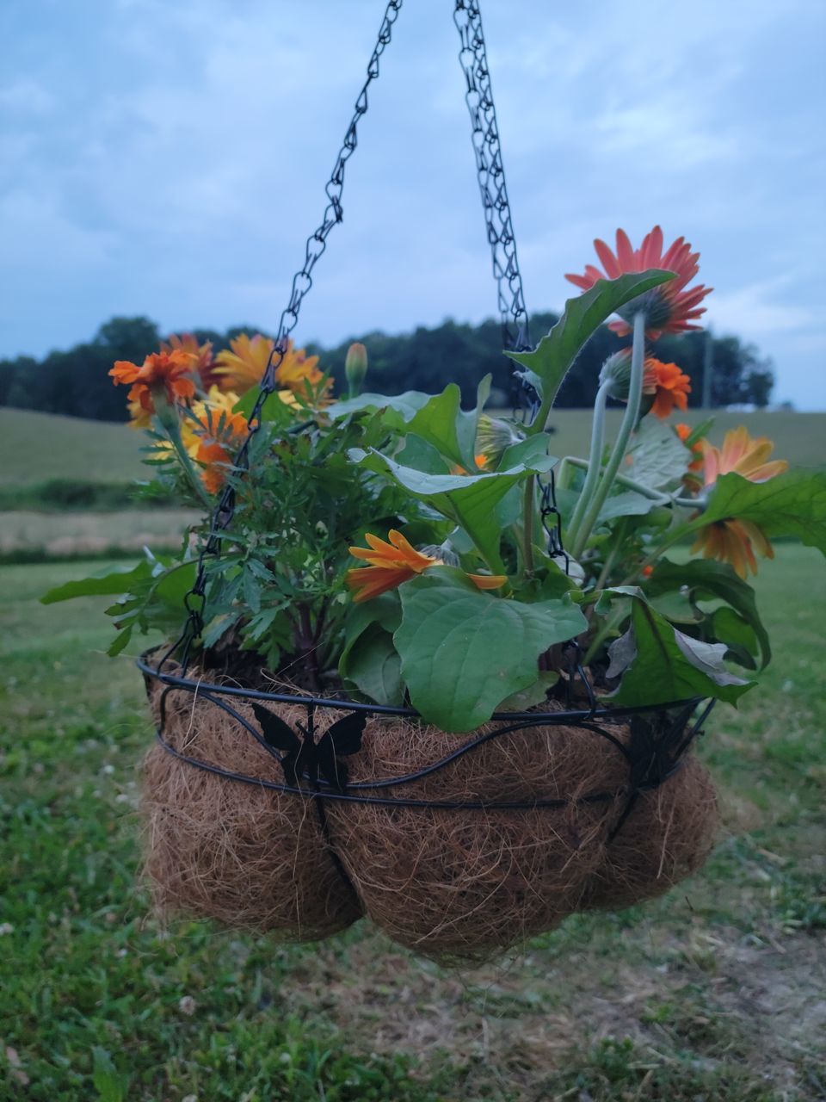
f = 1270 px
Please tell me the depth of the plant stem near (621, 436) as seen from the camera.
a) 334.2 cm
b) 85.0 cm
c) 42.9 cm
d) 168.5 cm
b)
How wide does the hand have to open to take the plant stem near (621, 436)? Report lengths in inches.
0.3 in
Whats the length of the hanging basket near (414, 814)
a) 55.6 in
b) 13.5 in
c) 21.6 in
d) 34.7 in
b)
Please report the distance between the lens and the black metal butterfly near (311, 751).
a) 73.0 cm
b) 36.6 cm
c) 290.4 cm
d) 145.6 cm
a)
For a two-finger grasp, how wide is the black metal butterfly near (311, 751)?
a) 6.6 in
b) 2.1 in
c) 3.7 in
b)
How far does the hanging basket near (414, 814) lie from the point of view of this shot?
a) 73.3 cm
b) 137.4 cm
a)
